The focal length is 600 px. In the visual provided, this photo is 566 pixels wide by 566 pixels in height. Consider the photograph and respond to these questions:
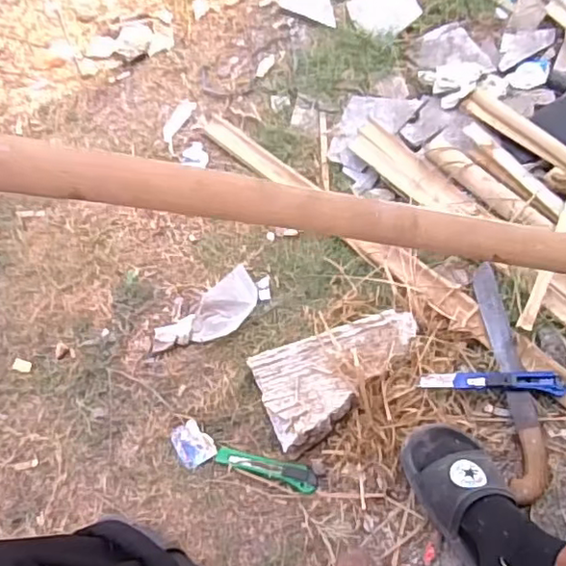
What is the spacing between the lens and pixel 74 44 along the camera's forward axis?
3.941 ft

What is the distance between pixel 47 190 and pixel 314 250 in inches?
24.16

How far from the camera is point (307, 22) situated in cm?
111.6

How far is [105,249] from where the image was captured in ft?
3.222

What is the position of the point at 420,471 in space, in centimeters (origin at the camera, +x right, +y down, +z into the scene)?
(17.1, 23.7, 70.3)

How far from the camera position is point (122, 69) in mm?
1158

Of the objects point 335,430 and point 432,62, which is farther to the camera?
point 432,62

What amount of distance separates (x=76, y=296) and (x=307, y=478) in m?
0.452

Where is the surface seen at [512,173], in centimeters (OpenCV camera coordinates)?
(34.3, -14.9, 90.0)

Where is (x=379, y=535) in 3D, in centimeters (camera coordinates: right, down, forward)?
(12.5, 32.7, 71.7)

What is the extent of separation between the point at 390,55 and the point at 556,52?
0.895 ft

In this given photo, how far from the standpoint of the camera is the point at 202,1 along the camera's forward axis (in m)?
1.190

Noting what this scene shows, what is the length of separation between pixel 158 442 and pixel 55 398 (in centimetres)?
17.8

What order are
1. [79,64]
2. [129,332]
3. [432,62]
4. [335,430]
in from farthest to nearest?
1. [79,64]
2. [432,62]
3. [129,332]
4. [335,430]

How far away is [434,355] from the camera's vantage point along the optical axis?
80.8 centimetres

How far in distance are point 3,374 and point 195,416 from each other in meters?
0.310

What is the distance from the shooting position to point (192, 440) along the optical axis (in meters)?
0.817

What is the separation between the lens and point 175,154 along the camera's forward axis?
104.9cm

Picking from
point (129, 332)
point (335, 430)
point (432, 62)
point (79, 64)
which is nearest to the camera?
point (335, 430)

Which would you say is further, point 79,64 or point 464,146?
point 79,64

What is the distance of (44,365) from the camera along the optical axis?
0.916m

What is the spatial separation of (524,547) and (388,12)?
2.876 feet

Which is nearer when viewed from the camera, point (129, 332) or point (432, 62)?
point (129, 332)
